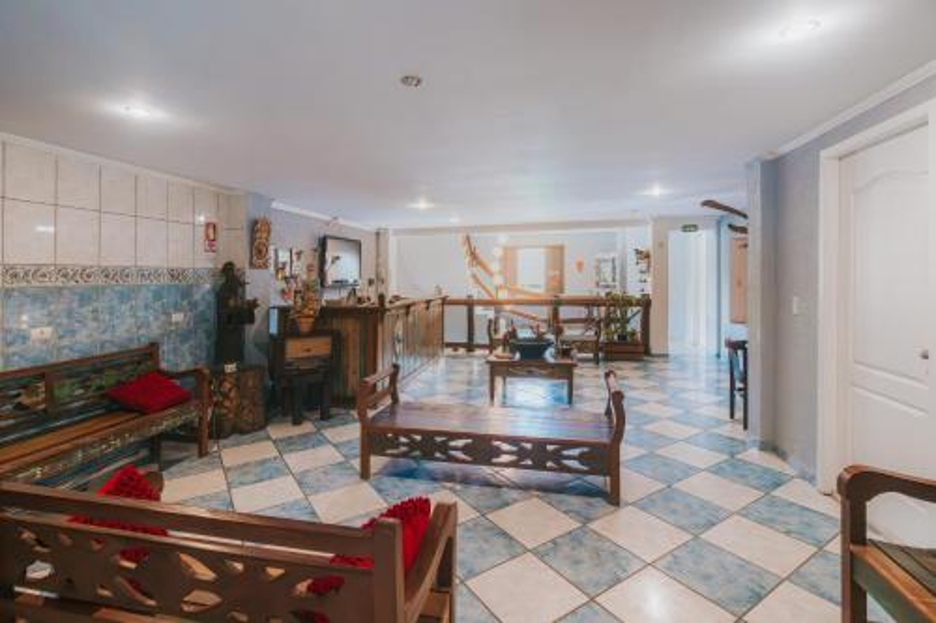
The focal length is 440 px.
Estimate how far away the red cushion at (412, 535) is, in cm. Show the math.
Opposite edges: (307, 590), (432, 512)
Real size: about 37.6 cm
Apparent size = sqrt((432 - 307)^2 + (590 - 512)^2) = 147 px
Distance from the camera = focal length * real size / apparent size = 440 * 37.6 / 147 = 112.5 cm
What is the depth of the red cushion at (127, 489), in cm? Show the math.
Opposite edges: (71, 519), (162, 477)
Real size: about 28.8 cm
Apparent size = sqrt((162 - 71)^2 + (519 - 477)^2) = 100 px
Distance from the camera = focal length * real size / apparent size = 440 * 28.8 / 100 = 126.7 cm
